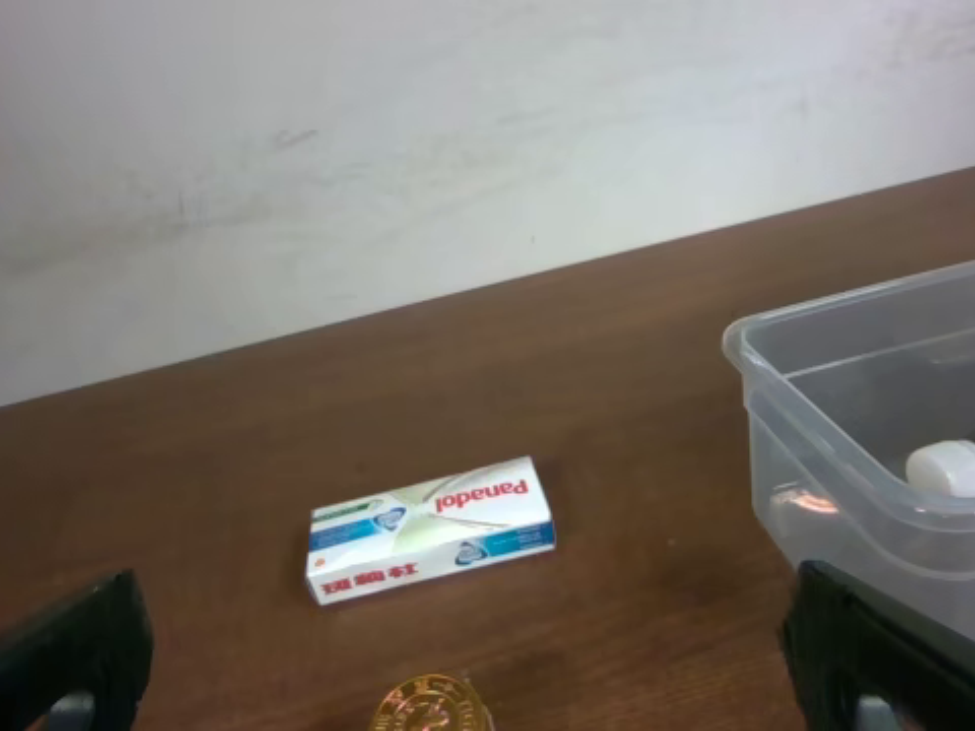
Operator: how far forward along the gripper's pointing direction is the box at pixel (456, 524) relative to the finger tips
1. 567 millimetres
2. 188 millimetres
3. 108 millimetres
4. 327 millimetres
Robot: 2
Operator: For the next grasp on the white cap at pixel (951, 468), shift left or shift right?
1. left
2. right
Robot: 2
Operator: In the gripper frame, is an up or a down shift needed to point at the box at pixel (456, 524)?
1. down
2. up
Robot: 1
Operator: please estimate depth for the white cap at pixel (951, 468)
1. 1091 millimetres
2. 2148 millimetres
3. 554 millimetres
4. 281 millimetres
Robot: 4
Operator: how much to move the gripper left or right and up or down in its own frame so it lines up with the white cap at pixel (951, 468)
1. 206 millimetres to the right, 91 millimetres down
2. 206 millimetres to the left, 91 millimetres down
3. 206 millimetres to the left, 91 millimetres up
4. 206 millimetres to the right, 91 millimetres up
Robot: 1
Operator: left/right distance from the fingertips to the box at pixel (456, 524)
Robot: 9 millimetres to the left
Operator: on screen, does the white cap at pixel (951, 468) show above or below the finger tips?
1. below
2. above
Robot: 2
